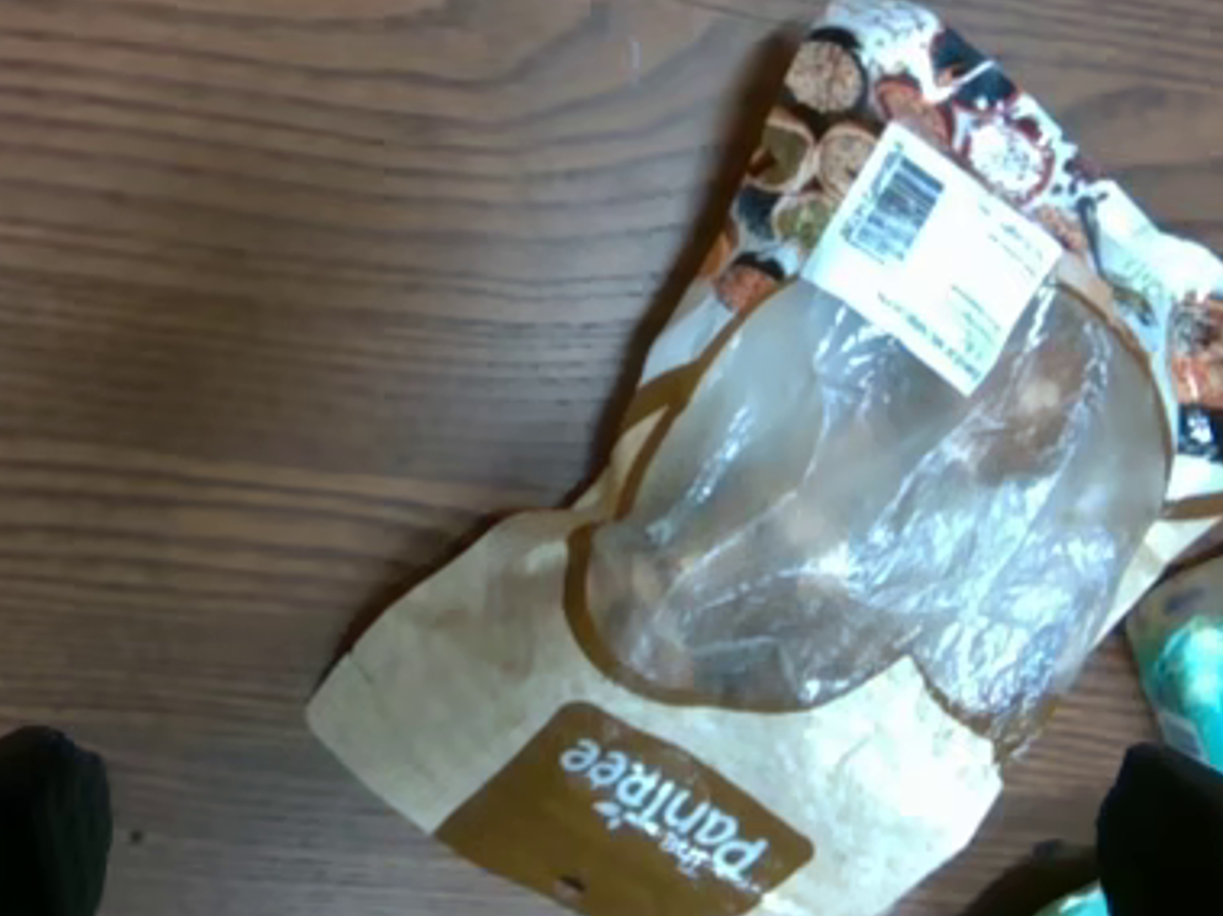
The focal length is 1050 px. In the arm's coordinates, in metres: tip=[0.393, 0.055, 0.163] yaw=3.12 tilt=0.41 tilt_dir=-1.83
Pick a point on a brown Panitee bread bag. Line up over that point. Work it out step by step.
Brown Panitee bread bag: pixel (850, 514)
Spot straight below the gripper: (525, 528)
Gap right in the image ≈ 0.067 m
Gap up in the image ≈ 0.006 m
Image right, in the arm's axes = (cos(yaw), sin(yaw)) = (cos(3.12), sin(3.12)) = (-1.000, 0.022)
Image up, in the arm's axes = (-sin(yaw), cos(yaw)) = (-0.022, -1.000)
Move = gap right * image right + gap up * image up = 0.067 * (-1.000, 0.022) + 0.006 * (-0.022, -1.000) = (-0.067, -0.005) m
New position = tip + move = (0.393, 0.055) + (-0.067, -0.005) = (0.326, 0.050) m
Distance to move = sqrt((-0.067)^2 + (-0.005)^2) = 0.067 m
Lined up to begin with (within 0.02 m)? 0.067 >= 0.02, so no
